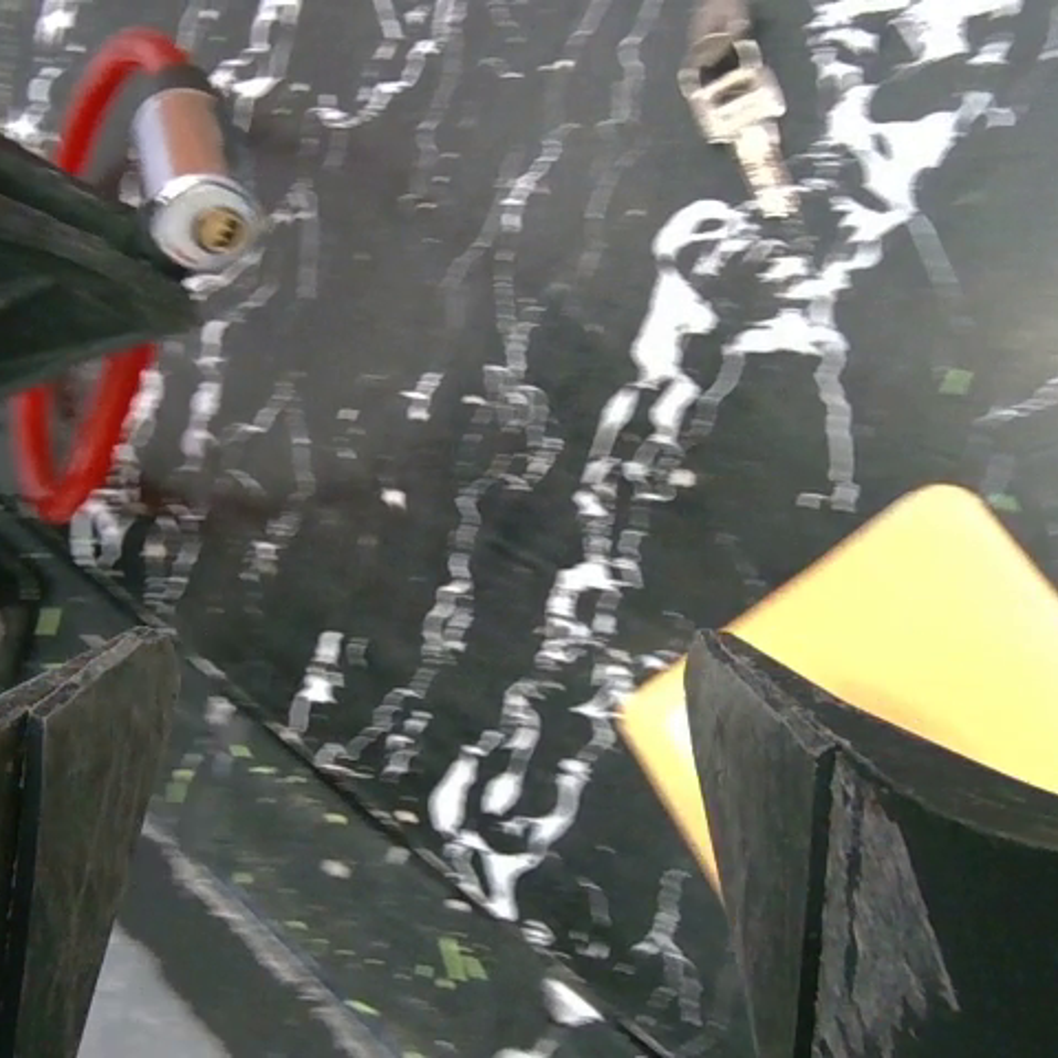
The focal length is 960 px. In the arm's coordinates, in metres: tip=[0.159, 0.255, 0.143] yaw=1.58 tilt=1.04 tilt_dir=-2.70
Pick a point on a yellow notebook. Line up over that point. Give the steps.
Yellow notebook: pixel (922, 622)
Where the gripper would land: (718, 614)
Gap right in the picture ≈ 0.052 m
Gap up in the picture ≈ 0.000 m
Picture right, in the arm's axes = (cos(yaw), sin(yaw)) = (cos(1.58), sin(1.58)) = (-0.009, 1.000)
Picture up, in the arm's axes = (-sin(yaw), cos(yaw)) = (-1.000, -0.009)
Move = gap right × picture right + gap up × picture up = 0.052 × (-0.009, 1.000) + 0.000 × (-1.000, -0.009) = (0.000, 0.052) m
Target = tip + move = (0.159, 0.255) + (0.000, 0.052) = (0.159, 0.307) m
Length of the move = √(0.000² + 0.052²) = 0.052 m
Lined up already (within 0.02 m)? 0.052 ≥ 0.02, so no
